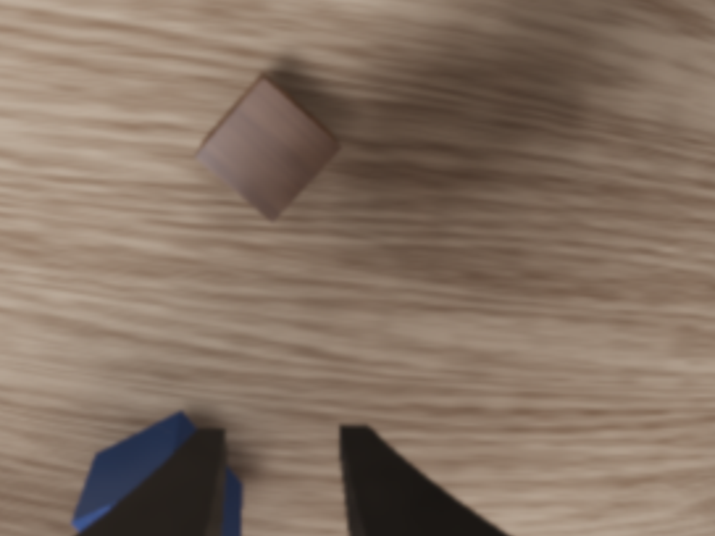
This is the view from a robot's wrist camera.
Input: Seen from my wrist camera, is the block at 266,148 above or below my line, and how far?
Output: Up by 4.2 cm.
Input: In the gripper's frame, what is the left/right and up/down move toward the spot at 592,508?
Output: Right by 15.5 cm, down by 13.9 cm.
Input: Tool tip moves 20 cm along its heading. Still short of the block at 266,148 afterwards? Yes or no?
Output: No.
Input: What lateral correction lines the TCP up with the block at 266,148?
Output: Left by 0.4 cm.
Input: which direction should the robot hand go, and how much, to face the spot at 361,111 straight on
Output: Right by 2.9 cm, up by 4.9 cm.
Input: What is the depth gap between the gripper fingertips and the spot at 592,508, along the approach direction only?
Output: Roughly 12.0 cm.
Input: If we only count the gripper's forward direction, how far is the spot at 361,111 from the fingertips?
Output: Roughly 12.0 cm.
